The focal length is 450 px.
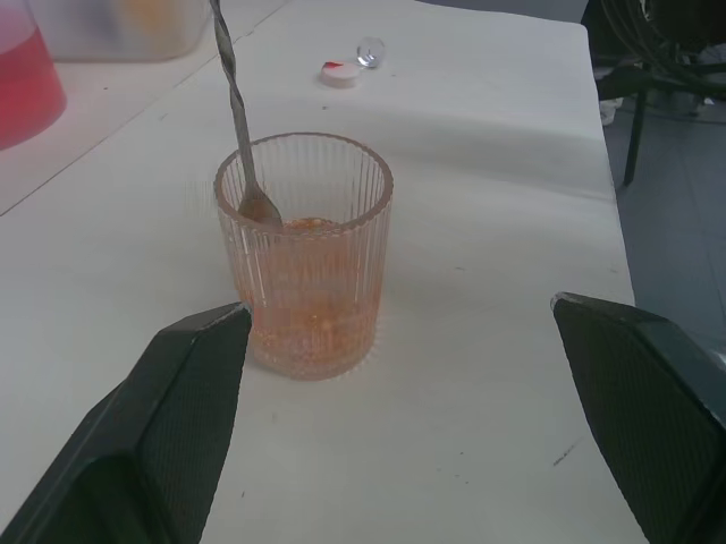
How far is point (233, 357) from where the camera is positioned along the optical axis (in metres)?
0.088

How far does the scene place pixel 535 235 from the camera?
0.296 metres

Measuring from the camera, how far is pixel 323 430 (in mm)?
200

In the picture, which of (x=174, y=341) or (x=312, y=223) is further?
(x=312, y=223)

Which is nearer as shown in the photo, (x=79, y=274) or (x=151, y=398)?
(x=151, y=398)

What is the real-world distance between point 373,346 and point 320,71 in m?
0.336

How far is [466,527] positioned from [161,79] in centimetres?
45.5

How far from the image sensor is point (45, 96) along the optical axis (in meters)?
0.349

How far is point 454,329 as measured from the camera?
23.9cm

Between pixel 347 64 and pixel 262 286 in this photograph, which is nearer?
pixel 262 286

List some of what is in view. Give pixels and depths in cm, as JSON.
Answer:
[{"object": "spoon", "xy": [260, 206], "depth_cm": 18.2}]

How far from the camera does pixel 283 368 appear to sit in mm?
212

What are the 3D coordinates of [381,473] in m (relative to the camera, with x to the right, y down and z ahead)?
(0.008, 0.085, 0.187)

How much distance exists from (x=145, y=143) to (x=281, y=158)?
23.3 cm

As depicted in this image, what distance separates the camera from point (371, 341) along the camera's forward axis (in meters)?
0.226

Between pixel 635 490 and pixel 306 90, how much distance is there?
427 mm

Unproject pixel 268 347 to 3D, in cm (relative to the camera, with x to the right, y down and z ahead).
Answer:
(-4.3, 3.5, 20.4)

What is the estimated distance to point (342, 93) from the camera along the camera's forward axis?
42.8cm
